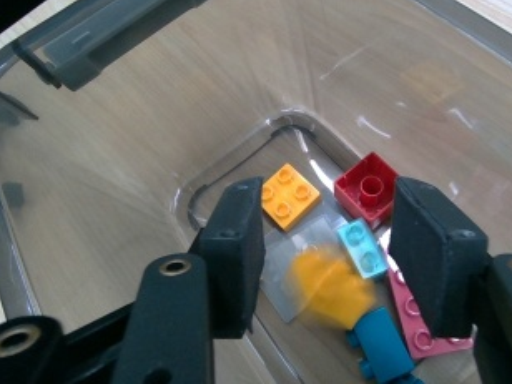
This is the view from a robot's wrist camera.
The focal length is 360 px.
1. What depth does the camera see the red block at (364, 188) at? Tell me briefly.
I'd estimate 20.9 centimeters.
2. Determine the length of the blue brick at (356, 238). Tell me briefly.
3.2 centimeters or so.
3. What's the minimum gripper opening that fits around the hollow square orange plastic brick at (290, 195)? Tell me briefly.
Looks like 3.2 centimeters.
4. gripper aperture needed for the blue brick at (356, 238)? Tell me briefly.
1.5 centimeters or so.
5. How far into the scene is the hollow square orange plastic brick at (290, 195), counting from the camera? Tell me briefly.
It's roughly 22.6 centimeters from the lens.
